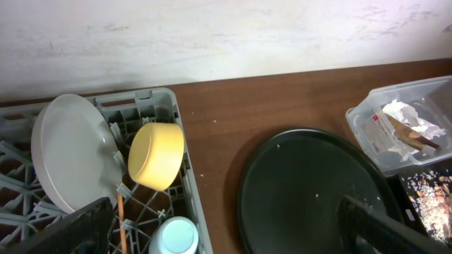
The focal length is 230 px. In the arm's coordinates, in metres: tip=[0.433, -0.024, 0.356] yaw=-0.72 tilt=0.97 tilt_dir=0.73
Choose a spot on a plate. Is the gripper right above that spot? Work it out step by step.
Plate: at (78, 169)
Spot straight below the gripper: (193, 239)
Error right in the picture ≈ -0.176 m
Error up in the picture ≈ 0.089 m
Picture right, in the arm's axes = (cos(yaw), sin(yaw)) = (cos(-0.72), sin(-0.72)) = (0.752, -0.659)
Picture up, in the arm's axes = (-sin(yaw), cos(yaw)) = (0.659, 0.752)
Move = error right × picture right + error up × picture up = -0.176 × (0.752, -0.659) + 0.089 × (0.659, 0.752) = (-0.074, 0.183) m
New position = tip + move = (0.433, -0.024) + (-0.074, 0.183) = (0.359, 0.159) m
Distance to move = √((-0.074)² + 0.183²) = 0.197 m
Lined up (within 0.02 m)? 0.197 ≥ 0.02, so no
